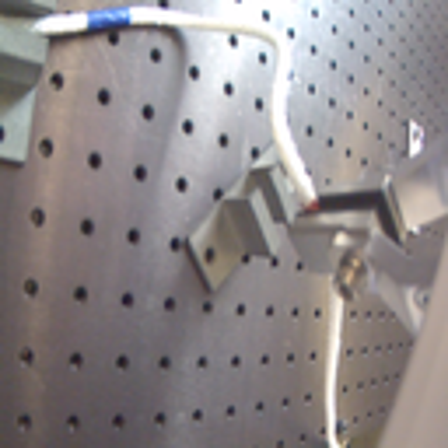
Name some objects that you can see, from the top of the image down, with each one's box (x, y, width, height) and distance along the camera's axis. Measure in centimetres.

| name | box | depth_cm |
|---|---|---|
| gray plastic bracket | [0, 0, 56, 164] | 12.6 |
| gray plastic bracket | [189, 147, 109, 143] | 20.3 |

